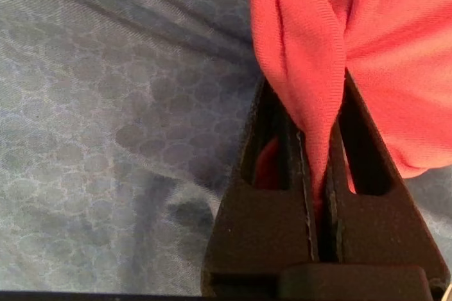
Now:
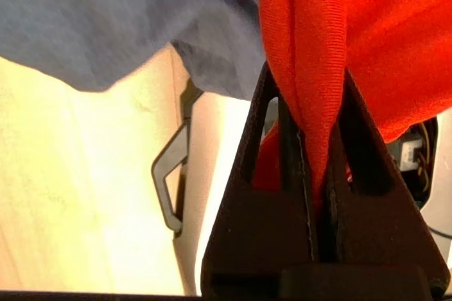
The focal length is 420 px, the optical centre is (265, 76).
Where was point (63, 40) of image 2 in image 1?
[9, 282]
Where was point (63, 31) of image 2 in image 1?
[10, 277]
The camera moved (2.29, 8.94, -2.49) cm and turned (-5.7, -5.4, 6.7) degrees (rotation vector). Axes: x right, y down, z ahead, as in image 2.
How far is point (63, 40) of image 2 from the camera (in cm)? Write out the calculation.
In image 1: (9, 282)
Lens distortion: small
Corrected for the turn = (9, 282) rotated by (5.7, 5.4, -6.7) degrees = (91, 248)
Shift in y = 248 - 40 = 208 px
Pixels from centre = 248 - 76 = 172 px
Depth = (focal length * move down - pixels from centre * move ahead) / shift = (420 * 8.94 - 172 * (-2.49)) / 208 = (3754.8 - (-428.28)) / 208 = 4183.08 / 208 = 20.1 cm
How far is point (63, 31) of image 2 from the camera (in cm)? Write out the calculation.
In image 1: (10, 277)
Lens distortion: small
Corrected for the turn = (10, 277) rotated by (5.7, 5.4, -6.7) degrees = (91, 243)
Shift in y = 243 - 31 = 212 px
Pixels from centre = 243 - 76 = 167 px
Depth = (focal length * move down - pixels from centre * move ahead) / shift = (420 * 8.94 - 167 * (-2.49)) / 212 = (3754.8 - (-415.83)) / 212 = 4170.63 / 212 = 19.7 cm
